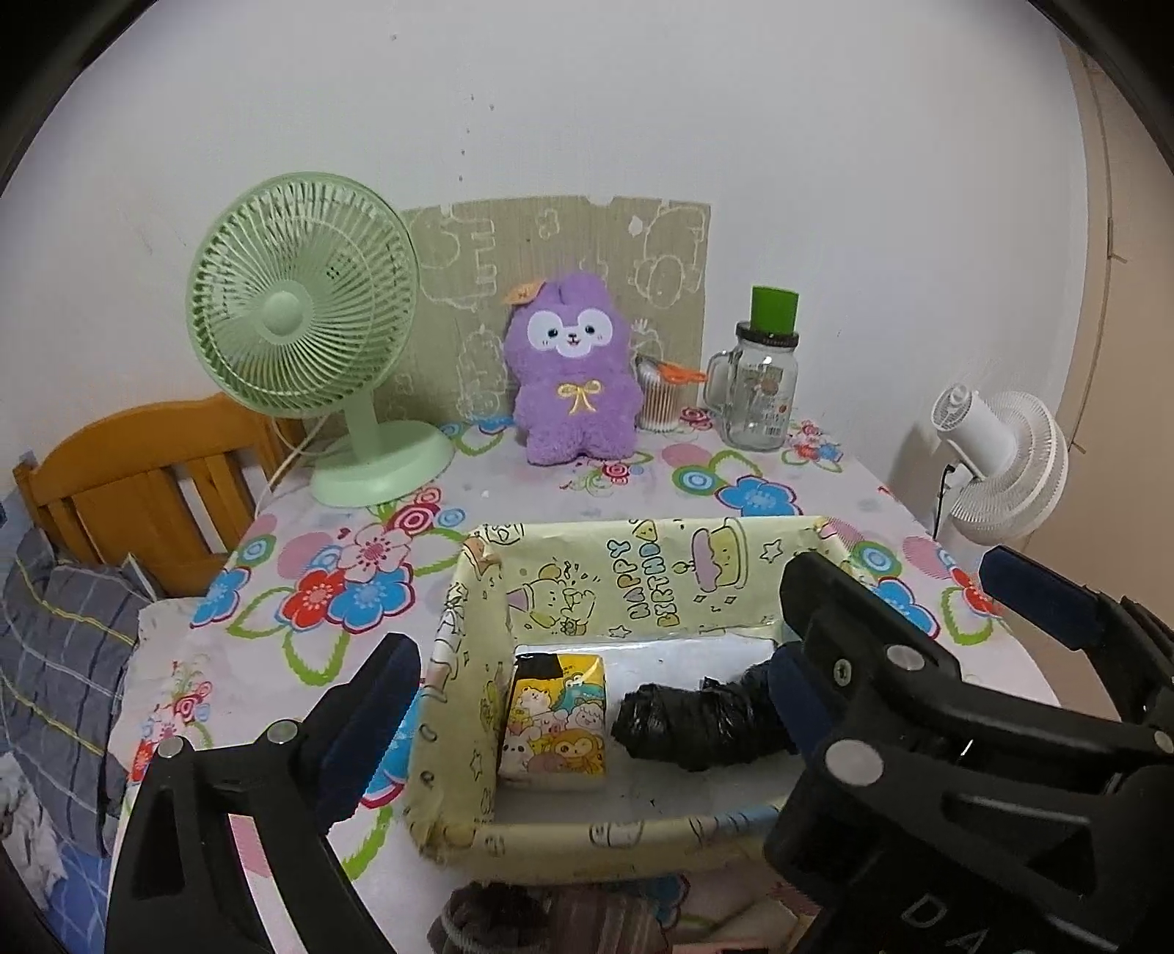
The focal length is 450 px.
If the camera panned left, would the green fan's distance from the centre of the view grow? no
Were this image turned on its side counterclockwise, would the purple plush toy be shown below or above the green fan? above
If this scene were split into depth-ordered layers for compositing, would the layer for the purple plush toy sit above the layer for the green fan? no
